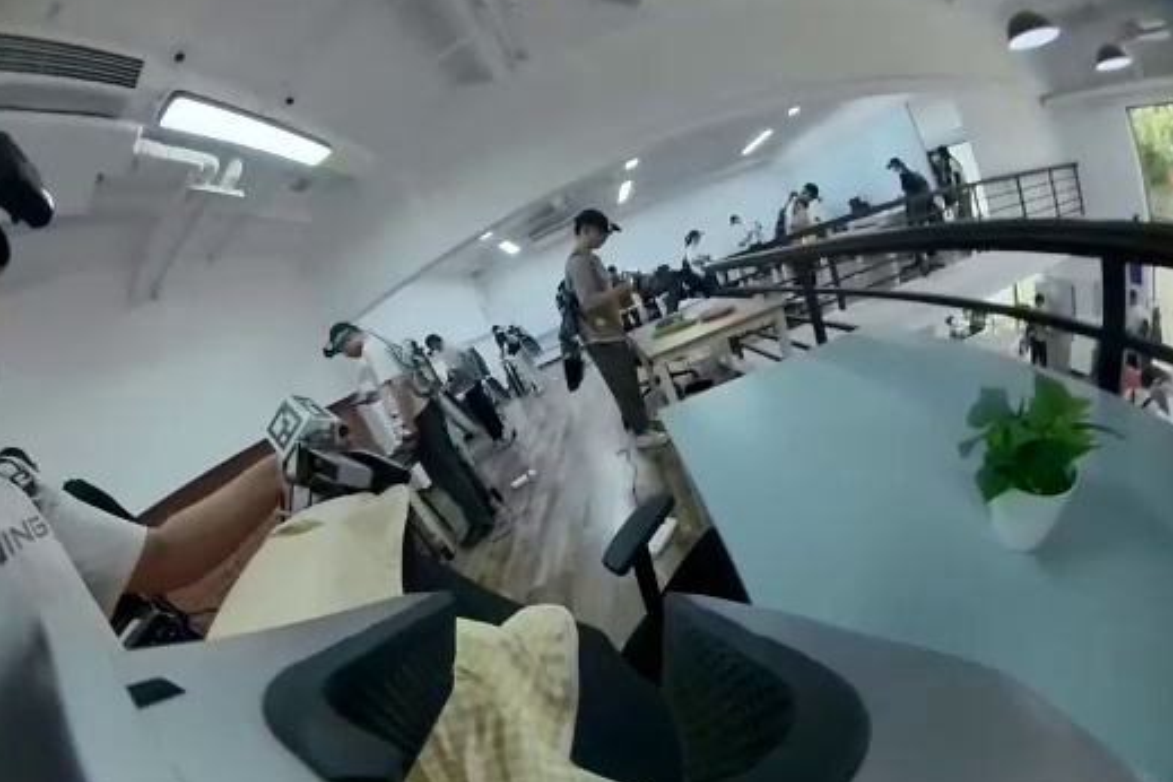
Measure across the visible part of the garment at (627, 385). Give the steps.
True size ≈ 66.5 cm
Edge pixels: (606, 343), (648, 426)
Size in the image = √((648 − 606)² + (426 − 343)²) = 93 px
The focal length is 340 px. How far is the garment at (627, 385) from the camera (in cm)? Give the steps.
Depth = focal length × true size / size in the image = 340 × 66.5 / 93 = 243.1 cm
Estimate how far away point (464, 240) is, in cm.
282.9
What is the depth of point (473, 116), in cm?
234.9
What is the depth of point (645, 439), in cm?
243.8
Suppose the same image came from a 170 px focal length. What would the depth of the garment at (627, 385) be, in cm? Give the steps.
Depth = focal length × true size / size in the image = 170 × 66.5 / 93 = 121.6 cm
